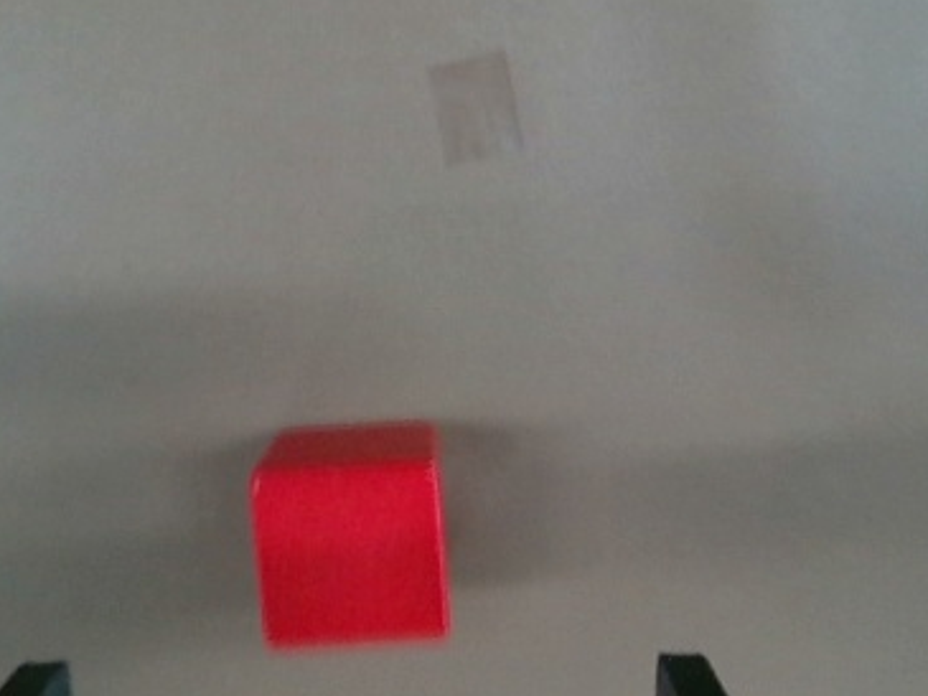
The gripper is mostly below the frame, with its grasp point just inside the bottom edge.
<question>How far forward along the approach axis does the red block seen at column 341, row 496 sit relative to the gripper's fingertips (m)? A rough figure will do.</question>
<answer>Along the gripper's pointing direction, the red block seen at column 341, row 496 lies ahead of the fingertips by 0.09 m.</answer>
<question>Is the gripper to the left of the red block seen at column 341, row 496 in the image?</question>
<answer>nope</answer>
